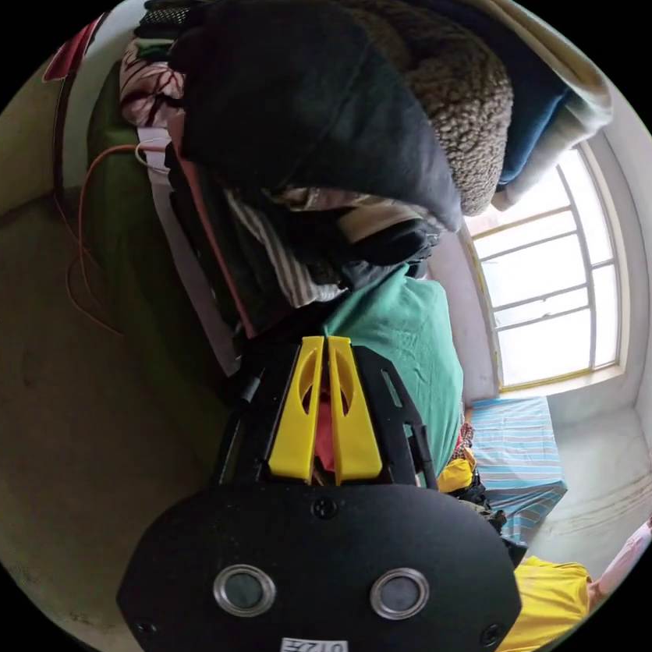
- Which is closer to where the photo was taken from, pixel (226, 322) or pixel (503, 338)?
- pixel (226, 322)
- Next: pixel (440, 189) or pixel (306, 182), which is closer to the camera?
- pixel (306, 182)
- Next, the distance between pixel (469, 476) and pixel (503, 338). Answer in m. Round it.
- 1.61 m
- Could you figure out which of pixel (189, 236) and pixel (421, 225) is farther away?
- pixel (189, 236)
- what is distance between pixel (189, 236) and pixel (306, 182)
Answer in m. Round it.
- 0.38 m
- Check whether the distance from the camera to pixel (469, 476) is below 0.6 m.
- no
